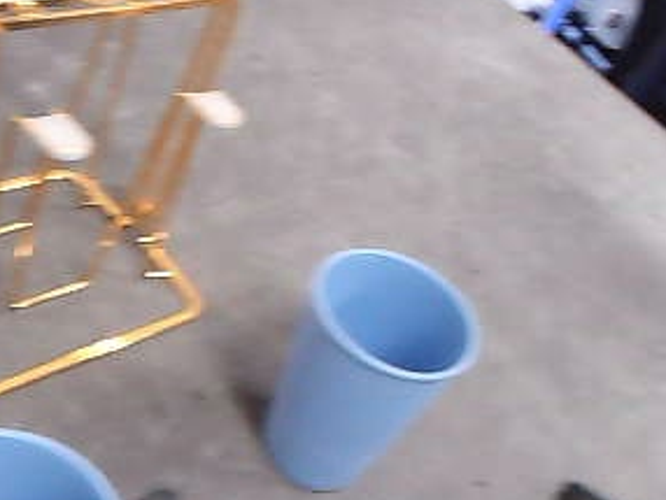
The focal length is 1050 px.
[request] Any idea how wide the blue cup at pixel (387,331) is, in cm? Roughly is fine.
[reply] approx. 7 cm
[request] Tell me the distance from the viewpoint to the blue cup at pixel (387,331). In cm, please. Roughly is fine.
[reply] approx. 53 cm
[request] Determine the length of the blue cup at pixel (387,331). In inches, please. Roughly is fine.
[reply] approx. 5 in
